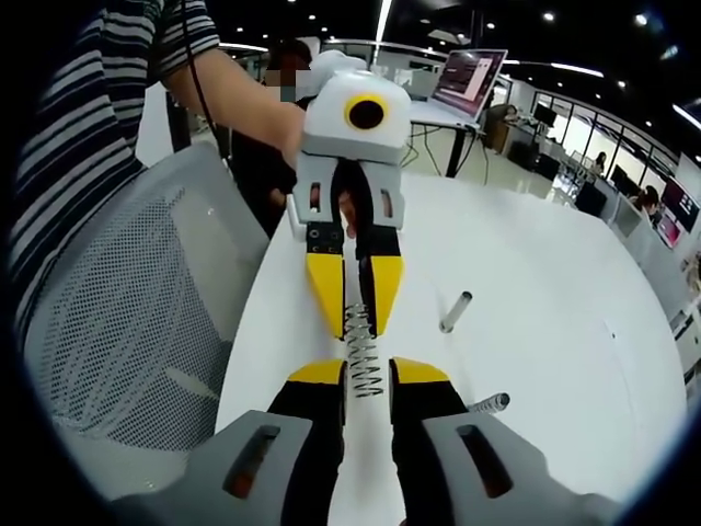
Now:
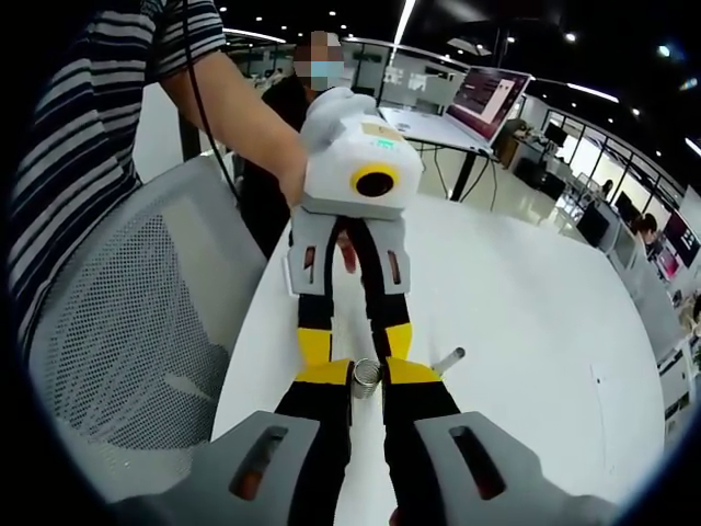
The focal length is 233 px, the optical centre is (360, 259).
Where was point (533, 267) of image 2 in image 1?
[533, 232]
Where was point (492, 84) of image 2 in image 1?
[472, 65]
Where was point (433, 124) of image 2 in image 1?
[419, 108]
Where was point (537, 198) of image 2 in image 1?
[533, 180]
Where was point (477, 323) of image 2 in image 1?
[482, 283]
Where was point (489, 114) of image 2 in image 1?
[471, 92]
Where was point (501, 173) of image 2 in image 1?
[492, 154]
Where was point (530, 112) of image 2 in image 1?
[518, 96]
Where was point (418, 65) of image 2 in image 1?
[402, 60]
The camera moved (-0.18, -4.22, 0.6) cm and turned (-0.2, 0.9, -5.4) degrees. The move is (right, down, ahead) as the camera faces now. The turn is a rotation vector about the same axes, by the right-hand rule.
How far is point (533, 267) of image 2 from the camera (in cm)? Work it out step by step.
Match in image 1: (533, 232)
Lens distortion: too large to triangulate
Depth by eye ≈ 40.2 cm
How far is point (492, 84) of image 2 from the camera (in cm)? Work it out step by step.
Match in image 1: (472, 65)
Lens distortion: too large to triangulate
Depth by eye ≈ 43.5 cm
